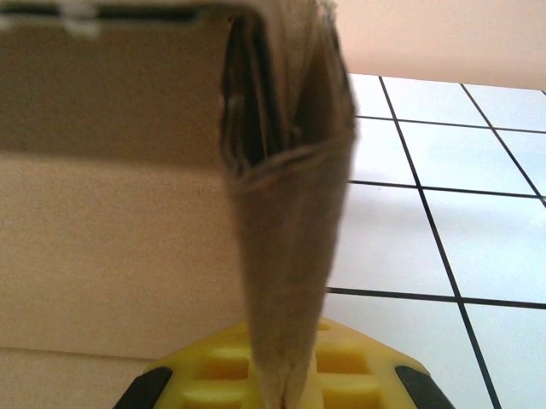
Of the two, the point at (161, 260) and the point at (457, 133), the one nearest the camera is the point at (161, 260).
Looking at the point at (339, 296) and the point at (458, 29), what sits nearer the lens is the point at (339, 296).
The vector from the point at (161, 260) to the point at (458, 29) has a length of 43.1 centimeters.
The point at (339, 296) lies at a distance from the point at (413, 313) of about 4.3 centimeters.
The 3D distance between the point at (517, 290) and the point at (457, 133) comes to 17.6 centimeters.
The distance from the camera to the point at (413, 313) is 19.5 centimeters.
